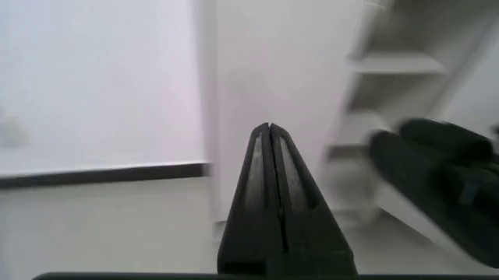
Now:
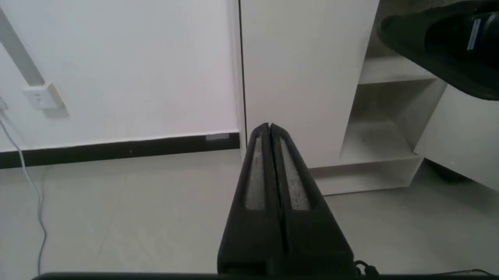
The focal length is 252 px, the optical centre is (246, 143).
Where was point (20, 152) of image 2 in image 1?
out of view
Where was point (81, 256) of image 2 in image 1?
out of view
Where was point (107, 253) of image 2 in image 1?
out of view
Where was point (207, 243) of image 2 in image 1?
hidden
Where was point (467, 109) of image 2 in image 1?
hidden
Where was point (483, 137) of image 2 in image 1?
hidden
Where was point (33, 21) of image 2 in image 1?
out of view
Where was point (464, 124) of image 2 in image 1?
hidden
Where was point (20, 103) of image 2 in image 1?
out of view
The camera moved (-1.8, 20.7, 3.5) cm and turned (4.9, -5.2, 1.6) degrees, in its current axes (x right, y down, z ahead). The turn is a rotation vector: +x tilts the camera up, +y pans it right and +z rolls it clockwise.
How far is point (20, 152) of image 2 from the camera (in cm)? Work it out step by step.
In image 1: out of view, so can't triangulate
Depth ≈ 82.1 cm
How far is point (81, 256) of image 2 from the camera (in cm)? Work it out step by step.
In image 1: out of view, so can't triangulate
Depth ≈ 65.3 cm
